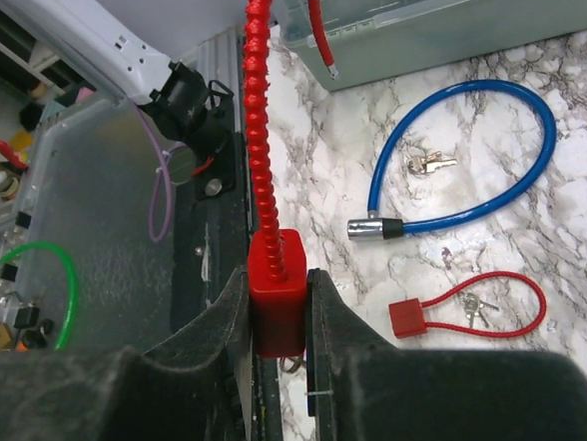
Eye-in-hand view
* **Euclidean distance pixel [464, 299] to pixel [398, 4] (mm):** 321
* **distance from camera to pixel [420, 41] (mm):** 465
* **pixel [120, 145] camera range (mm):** 781
